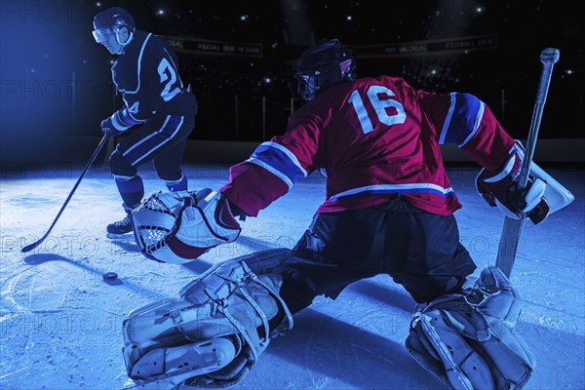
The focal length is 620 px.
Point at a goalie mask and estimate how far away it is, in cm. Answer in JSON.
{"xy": [324, 68], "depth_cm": 250.1}
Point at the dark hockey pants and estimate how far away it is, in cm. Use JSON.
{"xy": [376, 253], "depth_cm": 228.1}
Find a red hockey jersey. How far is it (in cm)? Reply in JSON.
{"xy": [372, 146], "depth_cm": 230.2}
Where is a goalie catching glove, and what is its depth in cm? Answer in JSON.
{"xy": [183, 224], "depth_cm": 212.0}
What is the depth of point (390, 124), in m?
2.31
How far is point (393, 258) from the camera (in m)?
2.32
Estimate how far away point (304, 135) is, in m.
2.30
